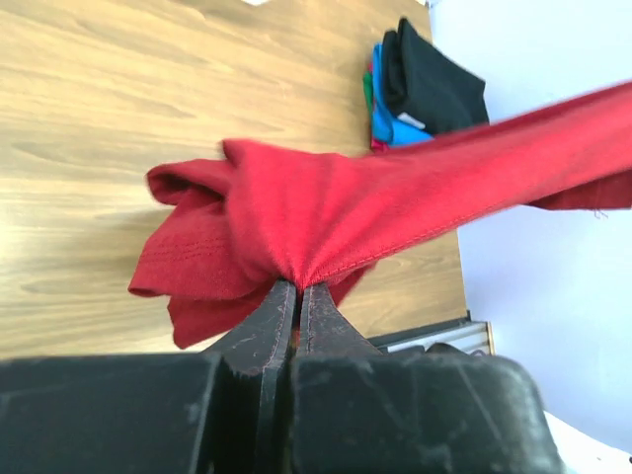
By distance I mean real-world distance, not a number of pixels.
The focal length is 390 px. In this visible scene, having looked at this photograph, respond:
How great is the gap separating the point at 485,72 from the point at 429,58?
23.0 cm

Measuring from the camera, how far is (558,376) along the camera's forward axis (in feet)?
2.307

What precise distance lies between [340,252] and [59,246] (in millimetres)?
353

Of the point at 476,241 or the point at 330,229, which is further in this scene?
the point at 476,241

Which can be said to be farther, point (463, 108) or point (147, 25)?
point (463, 108)

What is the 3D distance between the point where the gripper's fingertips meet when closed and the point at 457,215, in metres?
0.068

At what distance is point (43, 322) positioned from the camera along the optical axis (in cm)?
36.1

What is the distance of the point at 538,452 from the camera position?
29 mm

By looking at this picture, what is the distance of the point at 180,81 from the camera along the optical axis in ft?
1.572

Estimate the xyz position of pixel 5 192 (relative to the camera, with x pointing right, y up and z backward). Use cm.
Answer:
(-29.2, 4.7, -35.6)

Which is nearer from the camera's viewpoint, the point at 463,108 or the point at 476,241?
the point at 463,108

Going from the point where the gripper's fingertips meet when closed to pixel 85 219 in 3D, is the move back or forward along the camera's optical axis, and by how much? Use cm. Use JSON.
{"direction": "forward", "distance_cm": 24.5}

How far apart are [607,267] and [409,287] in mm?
333

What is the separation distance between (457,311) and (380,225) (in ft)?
2.324

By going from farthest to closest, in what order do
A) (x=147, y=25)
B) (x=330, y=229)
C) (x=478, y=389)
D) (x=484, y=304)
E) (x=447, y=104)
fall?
(x=484, y=304) > (x=447, y=104) > (x=147, y=25) > (x=330, y=229) > (x=478, y=389)

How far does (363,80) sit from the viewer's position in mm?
702

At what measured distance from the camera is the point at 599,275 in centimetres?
65.6

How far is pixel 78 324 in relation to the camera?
0.378 meters

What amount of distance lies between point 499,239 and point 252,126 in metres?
0.547

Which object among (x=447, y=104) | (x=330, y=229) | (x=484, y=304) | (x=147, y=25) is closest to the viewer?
(x=330, y=229)

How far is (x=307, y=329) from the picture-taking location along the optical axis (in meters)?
0.092

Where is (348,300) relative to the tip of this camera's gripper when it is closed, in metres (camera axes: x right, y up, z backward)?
(0.052, -0.074, -0.454)

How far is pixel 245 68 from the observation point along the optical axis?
0.543 m

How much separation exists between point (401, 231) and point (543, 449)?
0.409 ft

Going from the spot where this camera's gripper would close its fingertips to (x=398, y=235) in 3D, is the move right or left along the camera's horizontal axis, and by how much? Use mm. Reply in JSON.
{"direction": "right", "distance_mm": 37}

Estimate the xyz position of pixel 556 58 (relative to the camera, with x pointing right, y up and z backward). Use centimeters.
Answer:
(44.0, 34.0, -70.6)

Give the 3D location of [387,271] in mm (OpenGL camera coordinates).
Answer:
(119, -49, -671)
